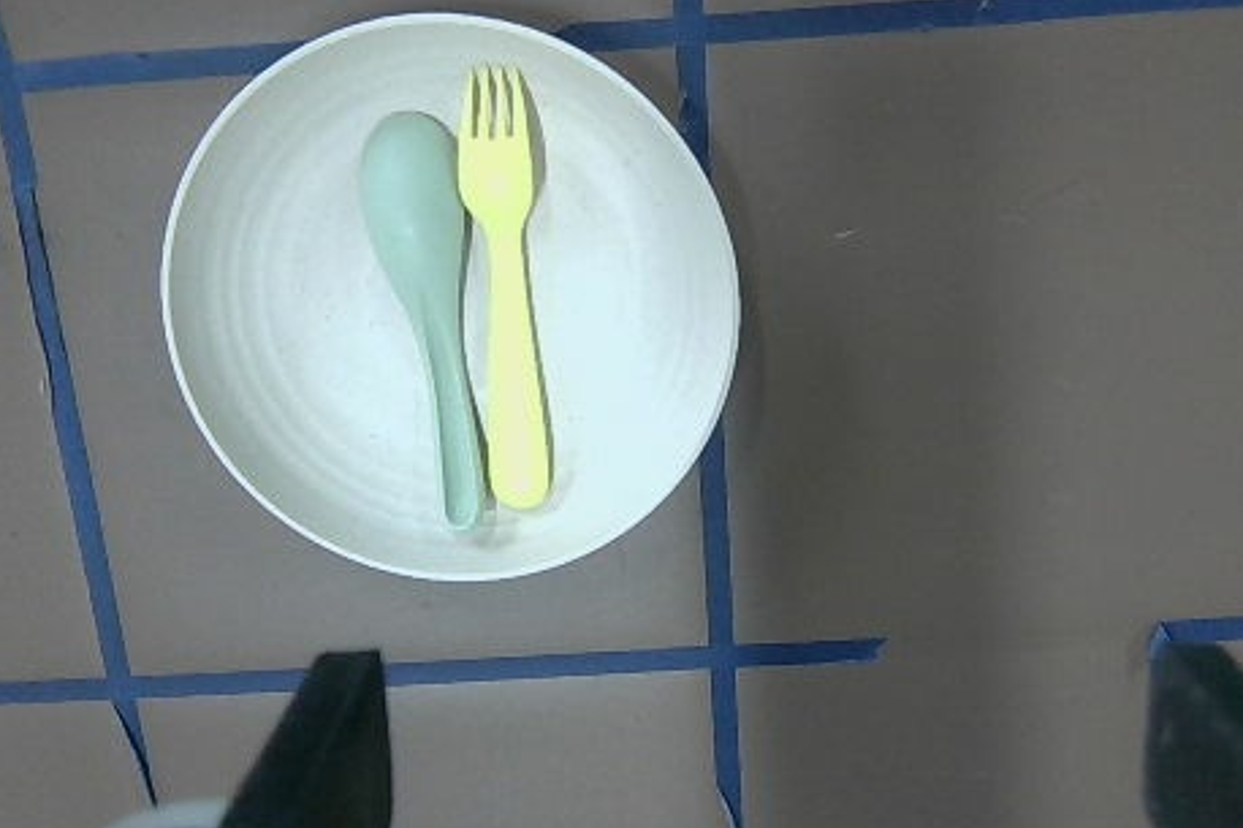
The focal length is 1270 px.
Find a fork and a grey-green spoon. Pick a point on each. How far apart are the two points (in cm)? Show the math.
Fork: pixel (498, 188), depth ≈ 43.2 cm
Grey-green spoon: pixel (413, 210), depth ≈ 43.2 cm
Offset in the image plane ≈ 3.0 cm
Depth offset = 43.2 - 43.2 = 0.0 cm
Total distance = √(offset in the image plane² + depth offset²) = √(3.0² + 0.0²) = 3.0 cm
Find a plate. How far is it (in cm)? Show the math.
Position in the image: (291, 346)
Edge pixels: (161, 297), (736, 297)
Size in the image = 736 - 161 = 575 px
Real size ≈ 19.5 cm
Distance = focal length · real size / size in the image = 1270 · 19.5 / 575 = 43.1 cm
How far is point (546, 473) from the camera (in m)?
0.463
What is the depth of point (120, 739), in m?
0.508
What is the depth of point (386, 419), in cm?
47.0
